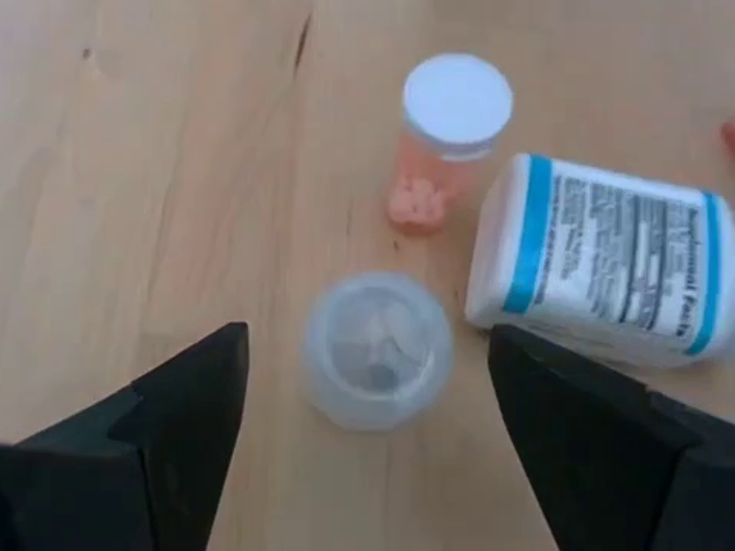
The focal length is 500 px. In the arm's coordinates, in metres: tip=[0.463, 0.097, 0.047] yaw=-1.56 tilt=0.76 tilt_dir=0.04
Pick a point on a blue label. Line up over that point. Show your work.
Blue label: at (642, 267)
Where the gripper would land: (364, 360)
Gap right in the picture ≈ 0.073 m
Gap up in the picture ≈ 0.027 m
Picture right, in the arm's axes = (cos(yaw), sin(yaw)) = (cos(-1.56), sin(-1.56)) = (0.011, -1.000)
Picture up, in the arm's axes = (-sin(yaw), cos(yaw)) = (1.000, 0.011)
Move = gap right * picture right + gap up * picture up = 0.073 * (0.011, -1.000) + 0.027 * (1.000, 0.011) = (0.028, -0.073) m
Goal = tip + move = (0.463, 0.097) + (0.028, -0.073) = (0.491, 0.024) m
Length of the move = sqrt(0.028^2 + (-0.073)^2) = 0.078 m
Lined up to begin with (within 0.02 m)? 0.078 >= 0.02, so no
